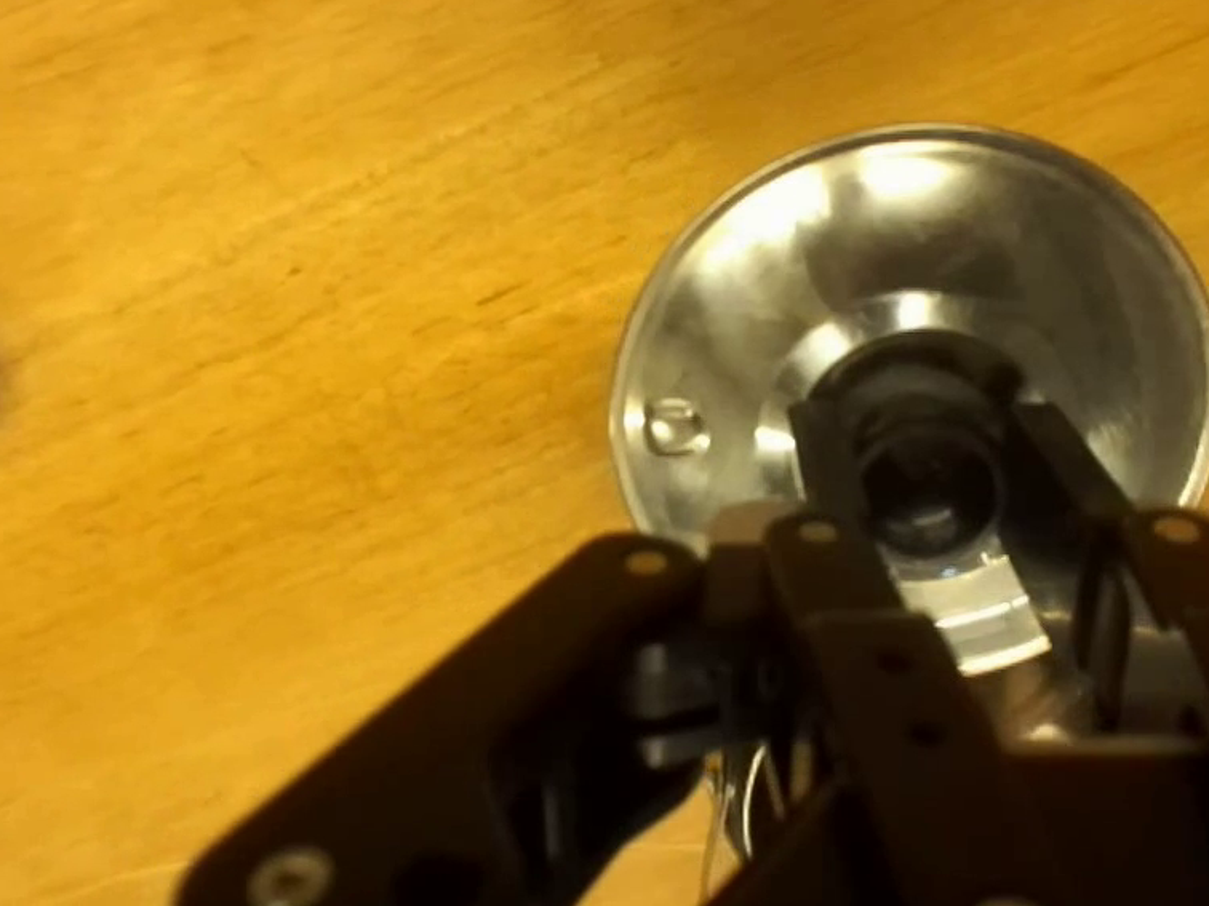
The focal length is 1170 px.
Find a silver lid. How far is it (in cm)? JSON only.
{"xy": [921, 227], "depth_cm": 17.2}
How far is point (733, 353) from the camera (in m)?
0.180
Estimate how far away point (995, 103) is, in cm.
26.0
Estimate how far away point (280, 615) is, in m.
0.308
